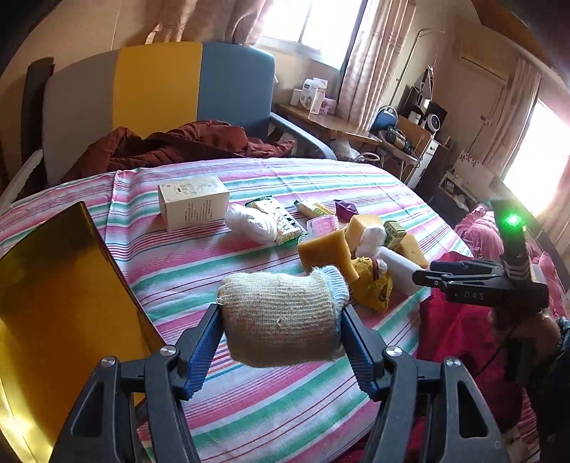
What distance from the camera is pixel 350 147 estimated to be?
1.129 metres

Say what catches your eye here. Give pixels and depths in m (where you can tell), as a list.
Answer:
- white plastic tube (397, 269): 0.278 m
- shiny gold-coloured tray (61, 303)
- orange-yellow sponge block (322, 251): 0.253 m
- crumpled white plastic bag (253, 223): 0.287 m
- white printed cardboard box (194, 201): 0.274 m
- pale blue cuff (337, 285): 0.118 m

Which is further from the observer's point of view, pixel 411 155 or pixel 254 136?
pixel 411 155

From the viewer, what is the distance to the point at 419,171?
1903 millimetres

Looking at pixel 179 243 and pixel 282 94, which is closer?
pixel 179 243

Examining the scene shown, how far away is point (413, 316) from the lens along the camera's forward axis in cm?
28.0

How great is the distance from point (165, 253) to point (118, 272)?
89 millimetres

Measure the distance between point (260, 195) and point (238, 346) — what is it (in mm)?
335

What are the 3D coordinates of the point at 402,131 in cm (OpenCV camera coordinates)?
(120.5, -116.4, 169.9)

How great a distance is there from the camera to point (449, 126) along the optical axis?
1.762 metres

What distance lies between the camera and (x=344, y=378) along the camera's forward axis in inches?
7.78

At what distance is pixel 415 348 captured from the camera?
240mm

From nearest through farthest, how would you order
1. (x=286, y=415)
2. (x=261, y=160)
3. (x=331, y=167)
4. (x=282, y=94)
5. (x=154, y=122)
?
(x=286, y=415) < (x=261, y=160) < (x=331, y=167) < (x=154, y=122) < (x=282, y=94)

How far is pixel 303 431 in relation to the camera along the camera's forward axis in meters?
0.151

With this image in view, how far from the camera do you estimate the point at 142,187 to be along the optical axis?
33.2cm

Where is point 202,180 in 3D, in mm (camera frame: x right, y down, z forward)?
(-116, -102, 302)

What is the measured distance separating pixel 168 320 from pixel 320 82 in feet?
4.554

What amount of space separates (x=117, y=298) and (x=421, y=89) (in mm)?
2207
